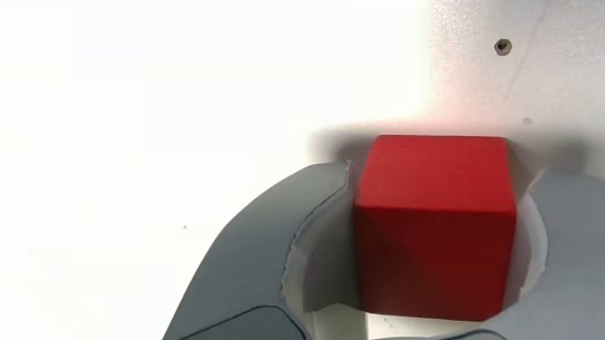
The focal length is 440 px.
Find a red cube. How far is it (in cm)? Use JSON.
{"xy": [435, 209], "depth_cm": 10.3}
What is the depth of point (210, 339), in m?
0.07
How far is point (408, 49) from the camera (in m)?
0.12
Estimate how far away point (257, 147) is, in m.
0.15
